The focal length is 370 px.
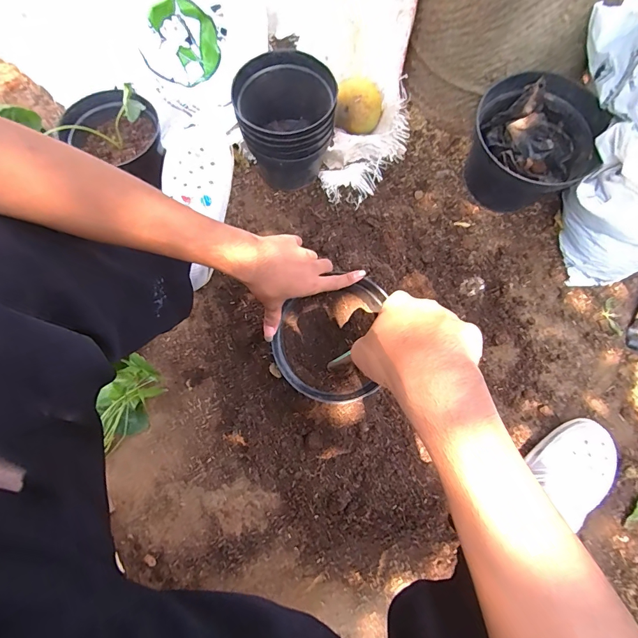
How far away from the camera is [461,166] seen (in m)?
0.812

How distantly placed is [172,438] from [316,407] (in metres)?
0.253

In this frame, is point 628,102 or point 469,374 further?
point 628,102

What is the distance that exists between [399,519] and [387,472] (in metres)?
0.069

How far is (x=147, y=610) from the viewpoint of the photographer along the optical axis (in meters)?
0.361

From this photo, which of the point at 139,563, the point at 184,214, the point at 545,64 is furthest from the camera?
the point at 545,64

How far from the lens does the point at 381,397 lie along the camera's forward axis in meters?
0.638

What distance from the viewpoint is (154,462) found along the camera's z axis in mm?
615

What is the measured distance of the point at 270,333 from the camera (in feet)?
1.622

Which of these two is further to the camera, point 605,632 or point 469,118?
point 469,118

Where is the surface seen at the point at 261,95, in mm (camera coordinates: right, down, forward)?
(-105, -412, 689)

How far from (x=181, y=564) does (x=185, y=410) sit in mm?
230

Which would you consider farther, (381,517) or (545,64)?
(545,64)

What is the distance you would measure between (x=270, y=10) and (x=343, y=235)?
1.943ft

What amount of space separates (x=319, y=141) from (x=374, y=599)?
73.7cm

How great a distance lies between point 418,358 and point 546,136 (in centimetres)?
72.7

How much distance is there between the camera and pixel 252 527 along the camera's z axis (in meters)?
0.587

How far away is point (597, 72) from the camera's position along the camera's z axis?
64.5 centimetres

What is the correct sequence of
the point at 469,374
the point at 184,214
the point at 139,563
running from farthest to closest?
the point at 139,563, the point at 184,214, the point at 469,374

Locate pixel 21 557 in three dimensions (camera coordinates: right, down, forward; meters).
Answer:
(-0.255, 0.205, 0.321)

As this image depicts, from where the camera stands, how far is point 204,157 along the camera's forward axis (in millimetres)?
583

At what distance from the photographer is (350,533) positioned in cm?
57.8

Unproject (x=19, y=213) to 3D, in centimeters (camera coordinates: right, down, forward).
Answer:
(-19.9, -7.0, 24.8)
